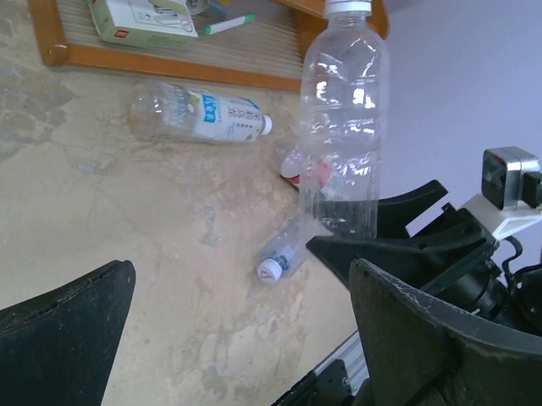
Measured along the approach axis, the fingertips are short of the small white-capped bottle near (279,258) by 204 millimeters.
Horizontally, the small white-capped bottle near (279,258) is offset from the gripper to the right.
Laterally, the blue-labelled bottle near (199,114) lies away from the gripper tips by 61 millimeters to the left.
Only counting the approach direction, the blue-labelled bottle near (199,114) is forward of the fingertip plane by 279 millimeters.
